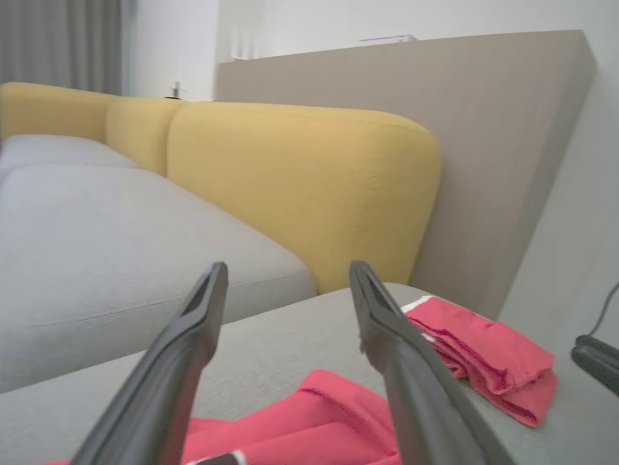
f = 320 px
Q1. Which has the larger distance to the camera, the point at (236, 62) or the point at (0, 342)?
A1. point at (236, 62)

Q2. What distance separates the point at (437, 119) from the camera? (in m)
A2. 0.854

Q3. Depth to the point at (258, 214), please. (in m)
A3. 0.897

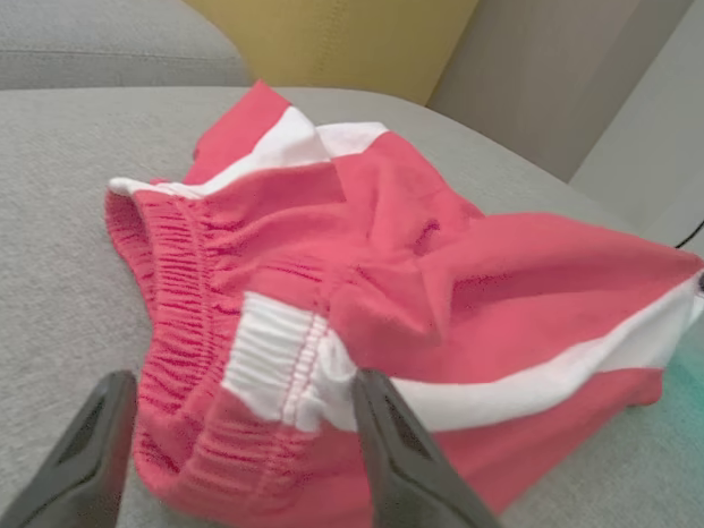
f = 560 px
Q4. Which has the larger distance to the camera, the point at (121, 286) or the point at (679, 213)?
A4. point at (679, 213)

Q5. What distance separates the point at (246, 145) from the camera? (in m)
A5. 0.234

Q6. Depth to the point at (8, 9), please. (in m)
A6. 0.469

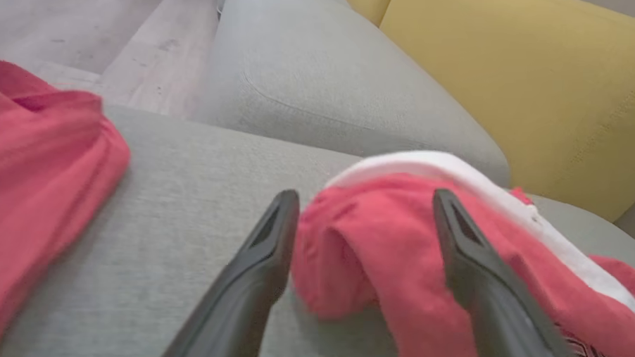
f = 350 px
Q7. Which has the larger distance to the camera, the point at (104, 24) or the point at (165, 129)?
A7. point at (104, 24)

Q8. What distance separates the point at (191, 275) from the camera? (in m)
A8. 0.159

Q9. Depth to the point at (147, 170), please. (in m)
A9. 0.209

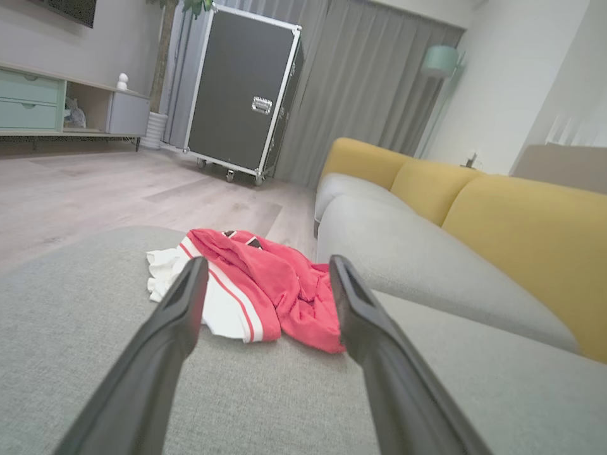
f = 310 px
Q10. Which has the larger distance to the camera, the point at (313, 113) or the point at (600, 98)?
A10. point at (313, 113)

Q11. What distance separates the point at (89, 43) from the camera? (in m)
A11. 2.152

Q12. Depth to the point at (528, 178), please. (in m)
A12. 1.715

